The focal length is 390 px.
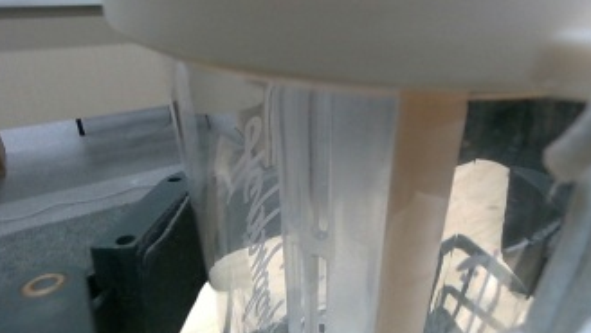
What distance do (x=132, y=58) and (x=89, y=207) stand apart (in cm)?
56.0

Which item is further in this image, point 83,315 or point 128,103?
point 128,103

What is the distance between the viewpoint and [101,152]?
5.986ft

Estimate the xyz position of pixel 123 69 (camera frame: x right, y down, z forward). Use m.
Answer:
(-0.592, -0.338, 1.399)

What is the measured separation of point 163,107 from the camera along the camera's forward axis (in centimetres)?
227.0

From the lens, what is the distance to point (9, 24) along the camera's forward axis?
3.907ft

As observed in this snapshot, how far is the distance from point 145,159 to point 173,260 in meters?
1.824

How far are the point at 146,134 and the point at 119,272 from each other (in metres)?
2.061

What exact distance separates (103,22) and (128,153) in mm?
677

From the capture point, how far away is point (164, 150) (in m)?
1.870

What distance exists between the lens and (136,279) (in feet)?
0.232

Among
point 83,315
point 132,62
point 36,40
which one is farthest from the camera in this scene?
point 132,62

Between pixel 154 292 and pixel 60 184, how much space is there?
1.771 metres

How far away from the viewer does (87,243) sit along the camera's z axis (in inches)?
52.12

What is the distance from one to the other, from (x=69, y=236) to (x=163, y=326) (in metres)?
1.470

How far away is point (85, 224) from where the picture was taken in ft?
4.624

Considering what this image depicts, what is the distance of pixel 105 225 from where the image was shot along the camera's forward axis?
4.598ft

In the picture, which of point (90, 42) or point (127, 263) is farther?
point (90, 42)

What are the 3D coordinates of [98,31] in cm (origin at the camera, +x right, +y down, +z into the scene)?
(-63.2, -43.6, 130.4)

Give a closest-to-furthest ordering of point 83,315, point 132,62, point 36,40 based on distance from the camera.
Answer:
point 83,315, point 36,40, point 132,62

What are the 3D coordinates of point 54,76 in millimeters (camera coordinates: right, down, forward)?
(-766, -289, 1311)

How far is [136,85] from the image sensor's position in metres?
1.446
